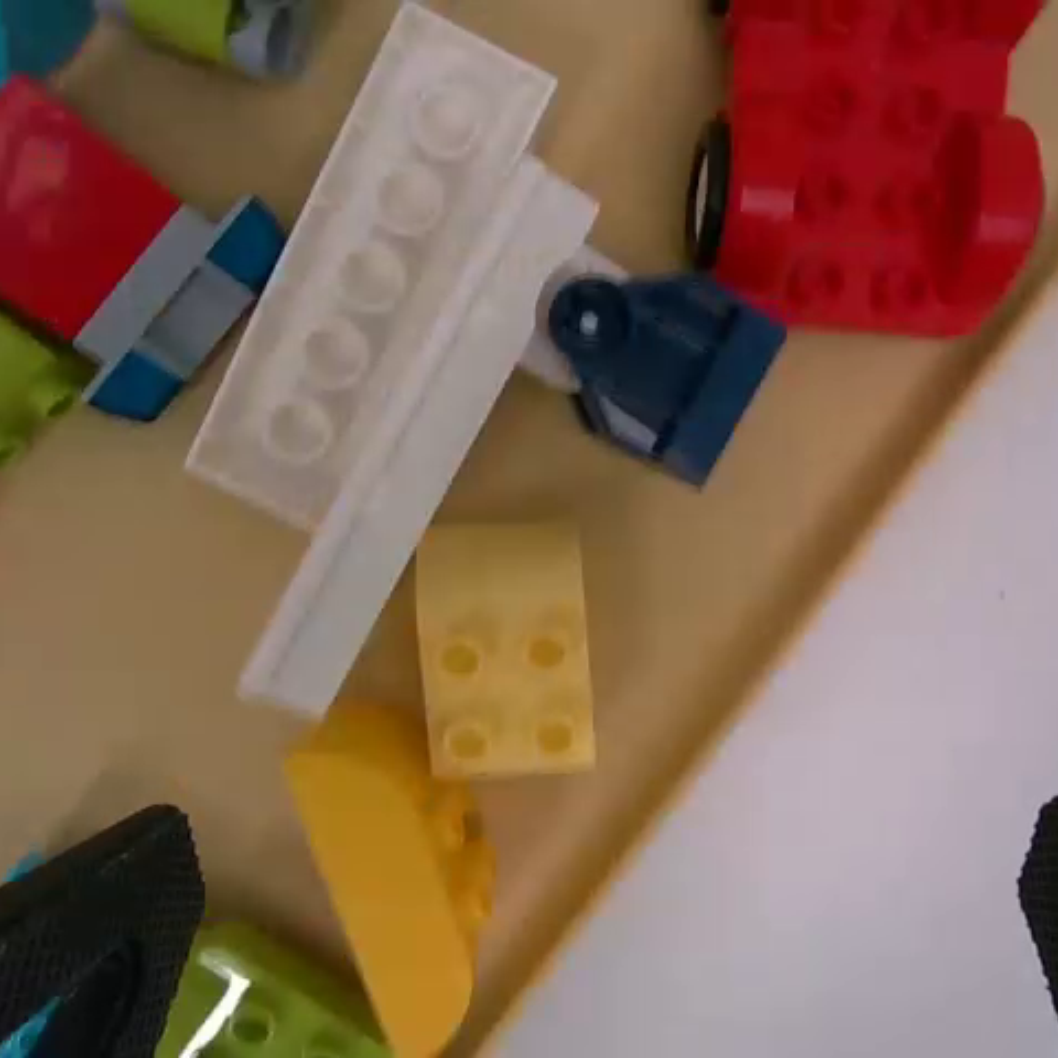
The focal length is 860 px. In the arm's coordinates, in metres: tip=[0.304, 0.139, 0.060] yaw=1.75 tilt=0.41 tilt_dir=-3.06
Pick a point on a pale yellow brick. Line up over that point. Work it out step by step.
Pale yellow brick: pixel (508, 653)
Where the gripper would land: (600, 700)
Error right in the image ≈ -0.018 m
Error up in the image ≈ 0.009 m
Image right, in the arm's axes = (cos(yaw), sin(yaw)) = (cos(1.75), sin(1.75)) = (-0.178, 0.984)
Image up, in the arm's axes = (-sin(yaw), cos(yaw)) = (-0.984, -0.178)
Move = error right × image right + error up × image up = -0.018 × (-0.178, 0.984) + 0.009 × (-0.984, -0.178) = (-0.006, -0.019) m
Goal = tip + move = (0.304, 0.139) + (-0.006, -0.019) = (0.298, 0.120) m
Distance to move = √((-0.006)² + (-0.019)²) = 0.01992 m
Lined up to begin with (within 0.02 m)? 0.01992 < 0.02, so yes
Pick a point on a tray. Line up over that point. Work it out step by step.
Tray: pixel (737, 629)
Where the gripper would land: (600, 700)
Error right in the image ≈ 0.029 m
Error up in the image ≈ 0.010 m
Image right, in the arm's axes = (cos(yaw), sin(yaw)) = (cos(1.75), sin(1.75)) = (-0.178, 0.984)
Image up, in the arm's axes = (-sin(yaw), cos(yaw)) = (-0.984, -0.178)
Move = error right × image right + error up × image up = 0.029 × (-0.178, 0.984) + 0.010 × (-0.984, -0.178) = (-0.015, 0.027) m
Goal = tip + move = (0.304, 0.139) + (-0.015, 0.027) = (0.289, 0.166) m
Distance to move = √((-0.015)² + 0.027²) = 0.031 m
Lined up to begin with (within 0.02 m)? 0.031 ≥ 0.02, so no
